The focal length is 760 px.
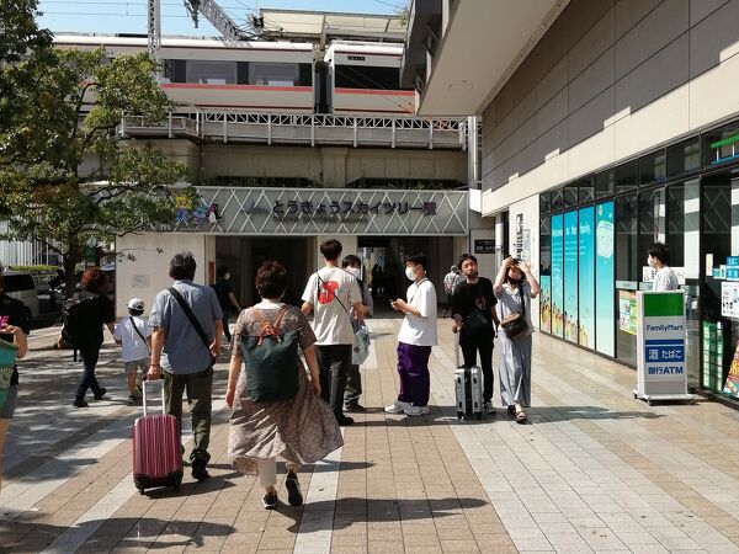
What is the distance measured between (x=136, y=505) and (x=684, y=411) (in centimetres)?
574

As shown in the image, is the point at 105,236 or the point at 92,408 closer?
the point at 92,408

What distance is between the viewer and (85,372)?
942 centimetres

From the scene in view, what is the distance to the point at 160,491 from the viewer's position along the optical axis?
216 inches

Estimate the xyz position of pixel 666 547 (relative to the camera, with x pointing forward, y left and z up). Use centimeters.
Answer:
(424, -166, -151)

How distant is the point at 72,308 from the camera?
9.38m

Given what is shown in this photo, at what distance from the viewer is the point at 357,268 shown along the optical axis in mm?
9010

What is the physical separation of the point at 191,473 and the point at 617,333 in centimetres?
792

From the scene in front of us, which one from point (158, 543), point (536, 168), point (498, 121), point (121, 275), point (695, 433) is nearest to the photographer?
point (158, 543)

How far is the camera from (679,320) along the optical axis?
336 inches

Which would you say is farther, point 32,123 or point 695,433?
point 32,123

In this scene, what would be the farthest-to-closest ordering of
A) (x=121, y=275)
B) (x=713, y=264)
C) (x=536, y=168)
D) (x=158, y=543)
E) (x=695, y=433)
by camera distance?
(x=121, y=275) → (x=536, y=168) → (x=713, y=264) → (x=695, y=433) → (x=158, y=543)

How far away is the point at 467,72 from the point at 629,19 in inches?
273

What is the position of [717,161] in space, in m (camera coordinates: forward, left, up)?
(8.33, -3.82, 1.27)

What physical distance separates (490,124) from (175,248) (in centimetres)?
1118

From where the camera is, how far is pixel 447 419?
7931 mm

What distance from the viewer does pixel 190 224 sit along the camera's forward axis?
25.4 metres

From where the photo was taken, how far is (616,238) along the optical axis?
463 inches

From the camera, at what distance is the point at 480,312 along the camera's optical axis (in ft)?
25.9

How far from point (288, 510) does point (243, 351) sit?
1.10 metres

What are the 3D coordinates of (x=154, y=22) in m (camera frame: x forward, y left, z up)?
(25.30, 7.11, 8.41)

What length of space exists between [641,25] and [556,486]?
25.0ft

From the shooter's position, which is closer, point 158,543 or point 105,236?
point 158,543
